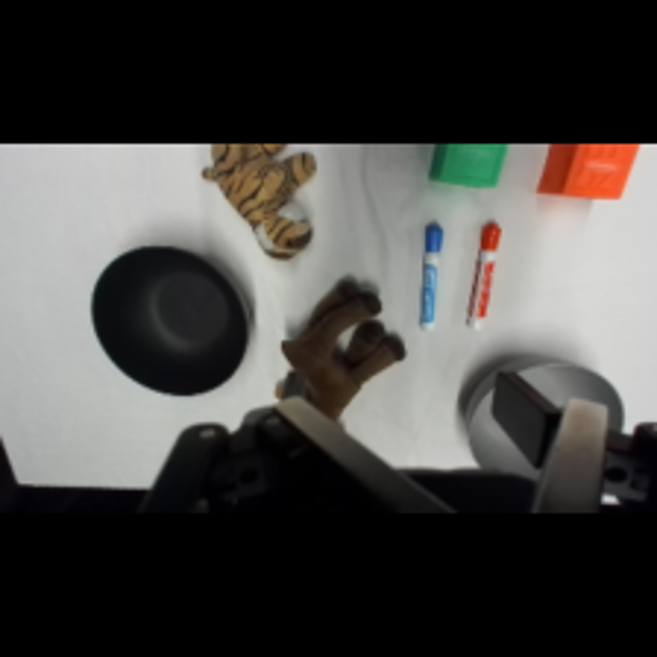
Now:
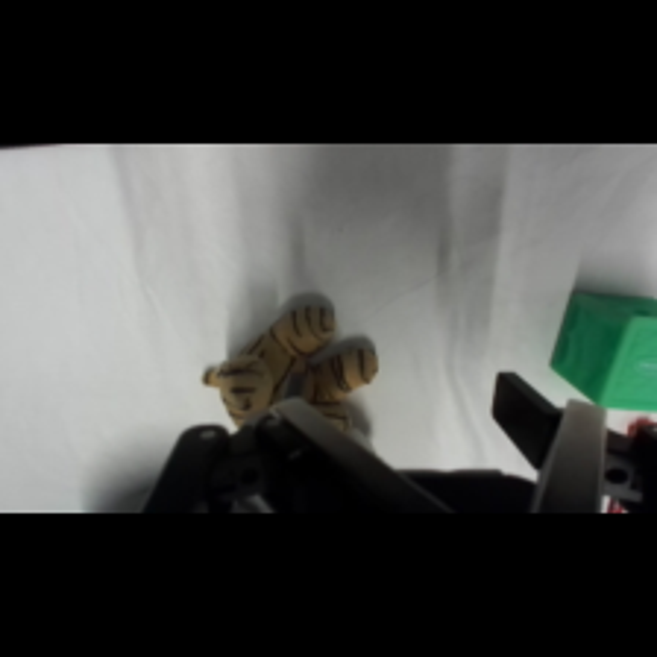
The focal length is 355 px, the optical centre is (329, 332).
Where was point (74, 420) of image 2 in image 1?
[114, 207]
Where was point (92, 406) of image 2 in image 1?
[127, 196]
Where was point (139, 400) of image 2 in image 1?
[159, 193]
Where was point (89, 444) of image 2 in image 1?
[123, 227]
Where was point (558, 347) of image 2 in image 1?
[433, 165]
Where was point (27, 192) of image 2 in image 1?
out of view
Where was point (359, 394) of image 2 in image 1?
[305, 196]
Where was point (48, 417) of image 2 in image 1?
[96, 204]
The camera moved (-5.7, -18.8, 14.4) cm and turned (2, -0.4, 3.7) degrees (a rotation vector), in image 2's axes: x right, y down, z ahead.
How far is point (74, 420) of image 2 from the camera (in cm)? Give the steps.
In image 1: (114, 207)
Lens distortion: small
Corrected for the turn = (114, 207) rotated by (-2, 0.4, -3.7) degrees = (113, 235)
Parallax in y = 235 − 420 = -185 px
Pixels from centre = 235 − 332 = -97 px
Depth = (focal length × move down − pixels from centre × move ahead) ÷ parallax = (355 × (-18.8) − (-97) × 14.4) ÷ (-185) = (-6674 − (-1396.8)) ÷ (-185) = -5277.2 ÷ (-185) = 28.5 cm
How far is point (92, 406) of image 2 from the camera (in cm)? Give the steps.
In image 1: (127, 196)
Lens distortion: small
Corrected for the turn = (127, 196) rotated by (-2, 0.4, -3.7) degrees = (125, 223)
Parallax in y = 223 − 406 = -183 px
Pixels from centre = 223 − 332 = -109 px
Depth = (focal length × move down − pixels from centre × move ahead) ÷ parallax = (355 × (-18.8) − (-109) × 14.4) ÷ (-183) = (-6674 − (-1569.6)) ÷ (-183) = -5104.4 ÷ (-183) = 27.9 cm
